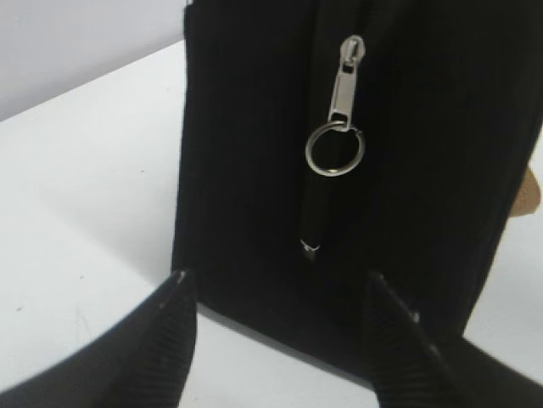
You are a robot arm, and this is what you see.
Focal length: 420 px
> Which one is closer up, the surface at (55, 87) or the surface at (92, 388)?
The surface at (92, 388)
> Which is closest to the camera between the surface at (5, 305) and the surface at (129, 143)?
The surface at (5, 305)
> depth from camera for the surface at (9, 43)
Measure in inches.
12.9 in
